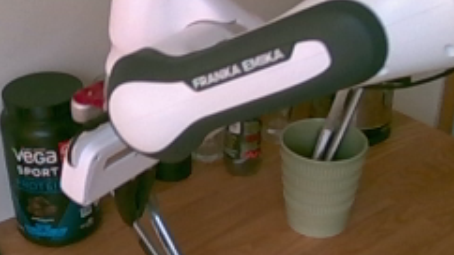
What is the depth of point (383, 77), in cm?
52.4
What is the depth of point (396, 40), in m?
0.501
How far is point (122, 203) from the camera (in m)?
0.882
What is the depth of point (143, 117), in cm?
60.9
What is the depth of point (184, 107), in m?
0.591
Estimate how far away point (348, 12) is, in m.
0.499
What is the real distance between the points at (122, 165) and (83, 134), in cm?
7.4
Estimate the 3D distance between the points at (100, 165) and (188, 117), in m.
0.194
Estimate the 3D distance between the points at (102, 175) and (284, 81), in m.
0.293
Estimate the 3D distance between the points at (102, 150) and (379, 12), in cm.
34.1
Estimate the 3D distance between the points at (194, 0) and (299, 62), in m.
0.178
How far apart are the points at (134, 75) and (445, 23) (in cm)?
24.3
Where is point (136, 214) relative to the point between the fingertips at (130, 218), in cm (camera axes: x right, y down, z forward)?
0.8, -0.6, -2.0
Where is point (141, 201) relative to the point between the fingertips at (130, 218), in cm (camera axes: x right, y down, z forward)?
1.5, -2.2, -2.6
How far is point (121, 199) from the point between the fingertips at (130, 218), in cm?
3.9
